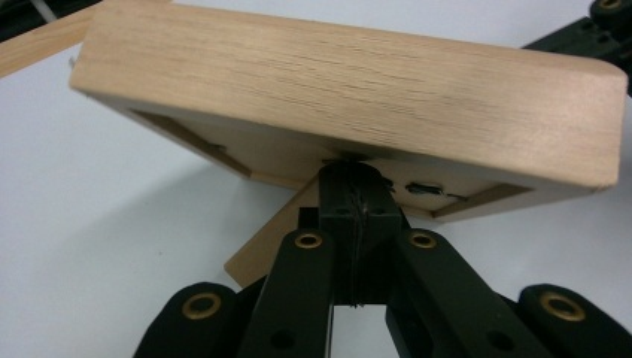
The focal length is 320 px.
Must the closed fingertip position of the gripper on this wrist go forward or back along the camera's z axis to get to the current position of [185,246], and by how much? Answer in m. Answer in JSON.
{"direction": "forward", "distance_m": 0.060}

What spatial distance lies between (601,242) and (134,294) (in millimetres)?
240

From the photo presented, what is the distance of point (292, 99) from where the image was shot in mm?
86

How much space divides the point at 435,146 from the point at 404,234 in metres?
0.02

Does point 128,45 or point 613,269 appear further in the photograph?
point 613,269

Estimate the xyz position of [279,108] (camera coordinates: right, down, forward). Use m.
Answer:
(-0.010, -0.019, 0.086)

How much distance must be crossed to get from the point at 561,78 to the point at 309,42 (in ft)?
0.21

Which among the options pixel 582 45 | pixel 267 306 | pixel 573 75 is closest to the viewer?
pixel 267 306

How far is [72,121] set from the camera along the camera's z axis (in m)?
0.23

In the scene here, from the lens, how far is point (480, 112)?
0.269 ft

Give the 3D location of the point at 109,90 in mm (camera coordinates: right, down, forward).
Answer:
(-59, -25, 91)

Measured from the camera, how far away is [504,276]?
0.16 meters

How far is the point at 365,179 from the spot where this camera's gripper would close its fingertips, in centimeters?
2.4

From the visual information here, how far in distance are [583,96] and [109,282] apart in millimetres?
206

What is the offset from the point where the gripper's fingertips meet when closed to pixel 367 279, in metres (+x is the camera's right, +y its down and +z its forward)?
(0.003, 0.017, -0.035)

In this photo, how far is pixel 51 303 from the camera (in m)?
0.16

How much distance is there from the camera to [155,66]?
91mm

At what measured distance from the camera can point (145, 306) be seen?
0.16m

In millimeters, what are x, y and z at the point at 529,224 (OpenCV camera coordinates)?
(115, 24, 174)

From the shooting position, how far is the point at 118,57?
0.09m

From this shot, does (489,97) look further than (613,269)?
No

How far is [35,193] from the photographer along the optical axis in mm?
195

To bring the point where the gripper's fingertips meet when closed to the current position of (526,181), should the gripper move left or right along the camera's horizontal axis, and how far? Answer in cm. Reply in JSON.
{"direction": "right", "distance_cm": 4.5}

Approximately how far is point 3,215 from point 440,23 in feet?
1.11

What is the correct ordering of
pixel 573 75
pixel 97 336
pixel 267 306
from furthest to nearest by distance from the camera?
pixel 97 336, pixel 573 75, pixel 267 306

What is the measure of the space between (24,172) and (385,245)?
0.24m

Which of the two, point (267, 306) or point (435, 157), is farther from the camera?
point (435, 157)
